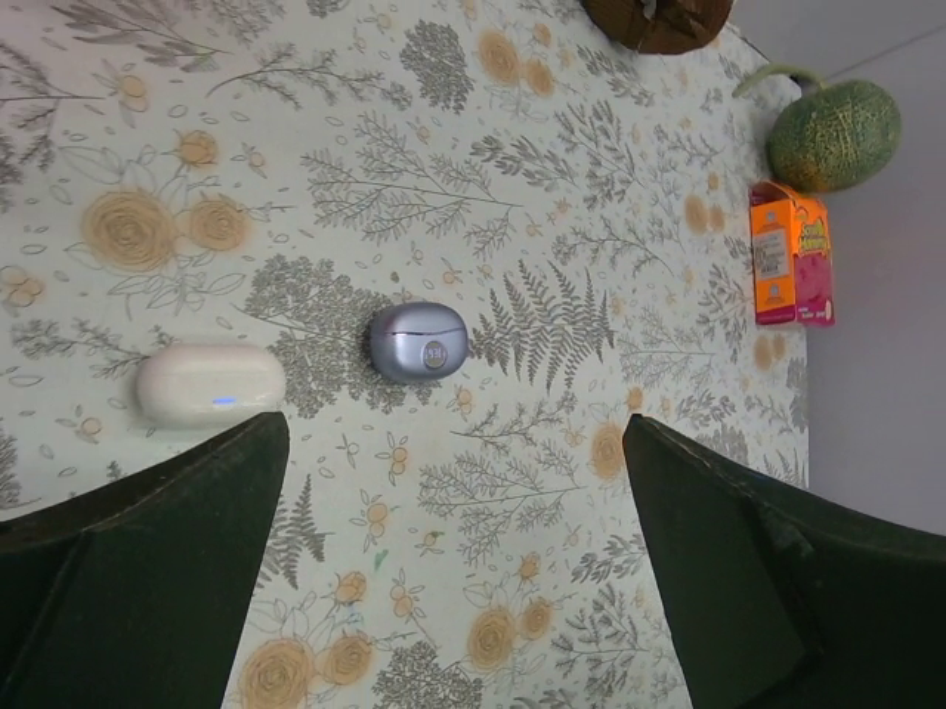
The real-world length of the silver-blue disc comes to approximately 6.2 cm.
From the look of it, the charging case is 26.9 cm from the camera.
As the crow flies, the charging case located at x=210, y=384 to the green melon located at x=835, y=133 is 64.3 cm.
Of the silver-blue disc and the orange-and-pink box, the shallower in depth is the silver-blue disc.
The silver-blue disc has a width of 4.4 cm.
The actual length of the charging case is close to 6.6 cm.
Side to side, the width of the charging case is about 3.8 cm.
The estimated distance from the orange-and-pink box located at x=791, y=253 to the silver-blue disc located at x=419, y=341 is 47.1 cm.
